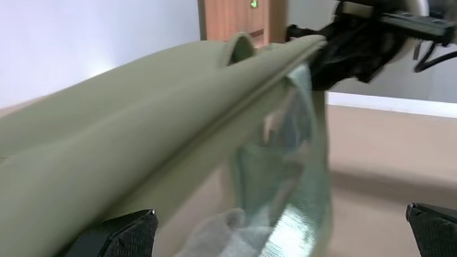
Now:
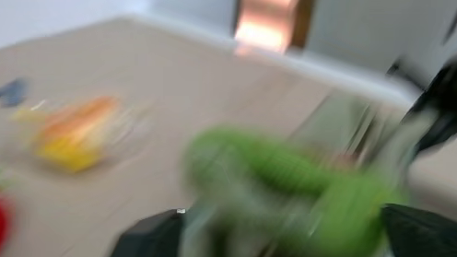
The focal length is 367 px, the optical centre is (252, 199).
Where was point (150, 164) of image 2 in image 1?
hidden
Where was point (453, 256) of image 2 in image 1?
on the gripper
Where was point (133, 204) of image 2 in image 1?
hidden
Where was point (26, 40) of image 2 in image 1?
out of view
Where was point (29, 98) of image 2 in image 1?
out of view
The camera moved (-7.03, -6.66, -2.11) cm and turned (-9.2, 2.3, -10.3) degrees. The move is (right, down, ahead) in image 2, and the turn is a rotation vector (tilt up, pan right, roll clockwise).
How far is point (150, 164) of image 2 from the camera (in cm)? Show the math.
Match in image 1: hidden, so can't triangulate
Depth: about 38.7 cm
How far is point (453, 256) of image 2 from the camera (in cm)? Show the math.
Match in image 1: it moves with the camera, so can't triangulate
Depth: about 7.0 cm
